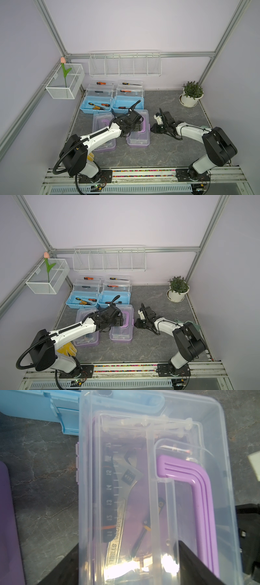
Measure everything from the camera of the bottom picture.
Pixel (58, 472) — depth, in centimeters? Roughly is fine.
19
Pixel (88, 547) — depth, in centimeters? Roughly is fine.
9
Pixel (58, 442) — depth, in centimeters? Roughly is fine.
19
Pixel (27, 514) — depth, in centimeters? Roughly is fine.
17
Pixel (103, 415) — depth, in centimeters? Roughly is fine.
10
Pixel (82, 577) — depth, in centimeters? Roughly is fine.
8
